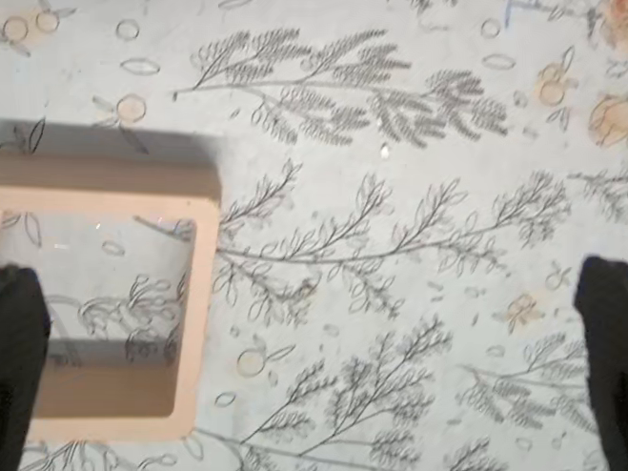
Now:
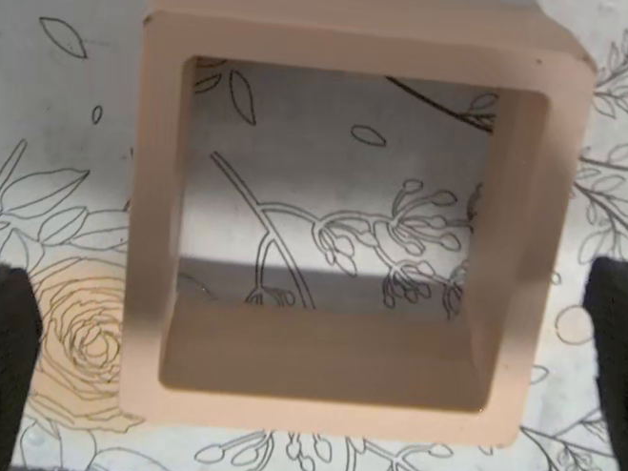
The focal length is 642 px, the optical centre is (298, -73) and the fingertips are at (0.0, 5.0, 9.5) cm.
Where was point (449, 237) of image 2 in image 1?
[167, 310]
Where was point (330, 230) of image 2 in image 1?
[90, 311]
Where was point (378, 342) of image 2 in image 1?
[124, 383]
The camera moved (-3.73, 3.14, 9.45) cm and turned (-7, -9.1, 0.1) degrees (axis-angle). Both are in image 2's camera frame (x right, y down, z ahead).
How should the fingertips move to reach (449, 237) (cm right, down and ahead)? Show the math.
Match in image 1: (167, 310)
Lens distortion: small
Without the rotation = (167, 310) rotated by (7, 9.1, -0.1) degrees = (276, 205)
Parallax in x = 276 − 449 = -173 px
Pixels from centre = 276 − 298 = -22 px
Depth = (focal length × move right − pixels from centre × move ahead) / parallax = (642 × (-3.73) − (-22) × 9.45) / (-173) = (-2394.66 − (-207.9)) / (-173) = -2186.76 / (-173) = 12.6 cm
Right of the camera ≈ 3.0 cm
Down from the camera ≈ 5.7 cm
Offset = (right, down, depth) − fingertips = (3.0, 5.7, 12.6) − (0.0, 5.0, 9.5) = (3.0, 0.7, 3.1) cm
Would closing now pinch that exact spot? no
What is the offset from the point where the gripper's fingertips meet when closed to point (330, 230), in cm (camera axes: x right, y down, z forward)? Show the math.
Match in image 1: (90, 311)
Lens distortion: small
Without the rotation = (90, 311) rotated by (7, 9.1, -0.1) degrees = (208, 200)
Parallax in x = 208 − 330 = -122 px
Pixels from centre = 208 − 298 = -90 px
Depth = (focal length × move right − pixels from centre × move ahead) / parallax = (642 × (-3.73) − (-90) × 9.45) / (-122) = (-2394.66 − (-850.5)) / (-122) = -1544.16 / (-122) = 12.7 cm
Right of the camera ≈ 0.6 cm
Down from the camera ≈ 5.6 cm
Offset = (right, down, depth) − fingertips = (0.6, 5.6, 12.7) − (0.0, 5.0, 9.5) = (0.6, 0.6, 3.2) cm
Would closing now pinch that exact spot? no
